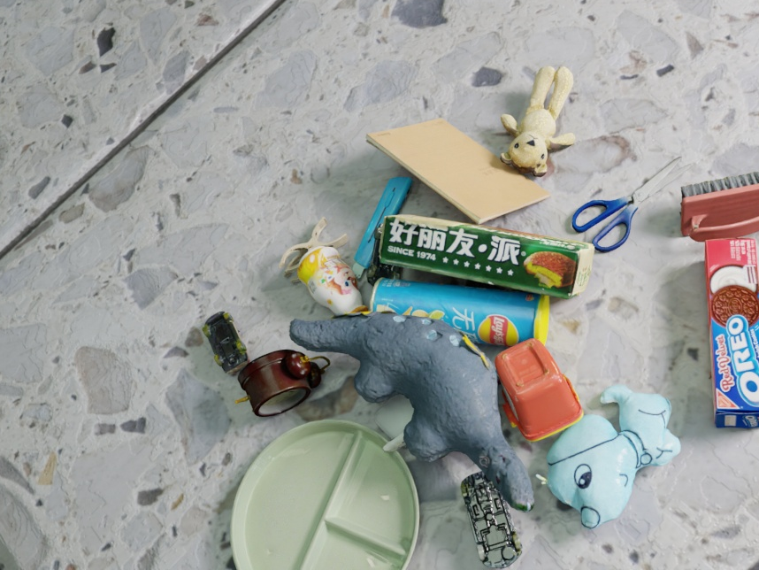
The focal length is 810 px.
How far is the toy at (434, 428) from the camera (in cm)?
91.9
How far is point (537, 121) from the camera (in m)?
1.057
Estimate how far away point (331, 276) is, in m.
1.028
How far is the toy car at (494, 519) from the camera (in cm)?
89.1
